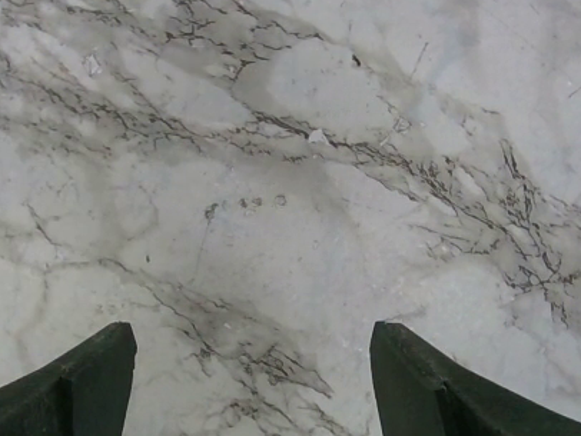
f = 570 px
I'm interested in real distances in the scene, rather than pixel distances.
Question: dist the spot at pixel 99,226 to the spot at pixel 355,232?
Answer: 13.1 centimetres

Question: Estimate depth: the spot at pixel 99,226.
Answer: 28.9 centimetres

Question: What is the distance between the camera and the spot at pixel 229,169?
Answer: 29.1 centimetres

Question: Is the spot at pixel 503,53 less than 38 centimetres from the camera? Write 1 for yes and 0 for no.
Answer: 1

